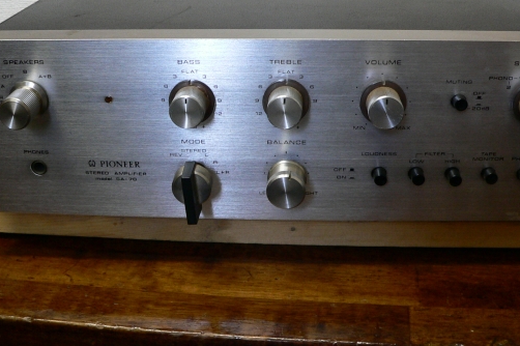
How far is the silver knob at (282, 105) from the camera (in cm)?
43.4
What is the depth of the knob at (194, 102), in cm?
43.8
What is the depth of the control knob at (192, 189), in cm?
45.7
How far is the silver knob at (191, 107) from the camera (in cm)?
43.8
